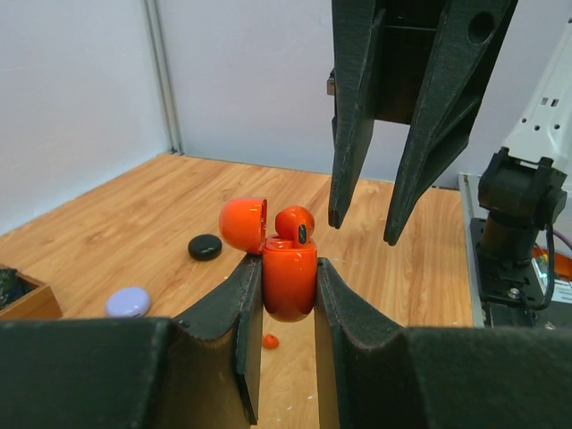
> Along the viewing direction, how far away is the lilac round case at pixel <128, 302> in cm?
Depth: 39.9 centimetres.
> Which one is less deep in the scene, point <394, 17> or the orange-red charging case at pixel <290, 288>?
The orange-red charging case at pixel <290, 288> is closest.
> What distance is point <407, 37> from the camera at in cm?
About 15.1 centimetres from the camera.
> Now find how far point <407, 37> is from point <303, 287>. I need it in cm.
It's about 11.7 centimetres.
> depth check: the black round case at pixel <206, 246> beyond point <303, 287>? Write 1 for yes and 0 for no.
1
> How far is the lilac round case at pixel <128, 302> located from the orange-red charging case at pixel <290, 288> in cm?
Around 34.4 centimetres.
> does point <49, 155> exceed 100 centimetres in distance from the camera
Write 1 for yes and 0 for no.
0
